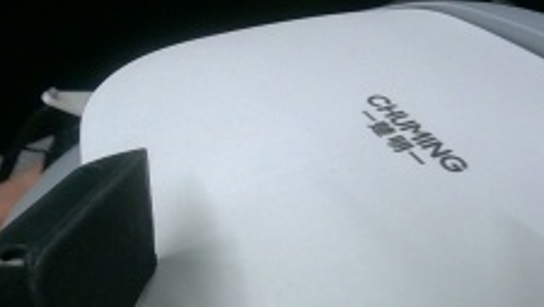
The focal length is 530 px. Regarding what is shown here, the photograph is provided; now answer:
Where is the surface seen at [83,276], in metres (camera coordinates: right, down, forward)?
(-0.026, 0.017, 0.074)

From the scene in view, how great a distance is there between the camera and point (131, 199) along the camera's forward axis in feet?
0.29

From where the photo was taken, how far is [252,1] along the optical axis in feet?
4.41

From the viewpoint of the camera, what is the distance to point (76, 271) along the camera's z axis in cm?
7.3

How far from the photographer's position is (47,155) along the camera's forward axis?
16.44 inches

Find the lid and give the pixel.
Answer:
[380, 230]

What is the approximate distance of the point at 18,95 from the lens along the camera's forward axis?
3.999 ft

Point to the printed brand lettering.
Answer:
(409, 143)

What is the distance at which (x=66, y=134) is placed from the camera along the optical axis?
408mm

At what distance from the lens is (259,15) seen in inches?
54.14

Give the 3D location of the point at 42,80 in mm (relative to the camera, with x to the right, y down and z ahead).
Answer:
(-516, -163, 1226)

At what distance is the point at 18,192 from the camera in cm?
43.0
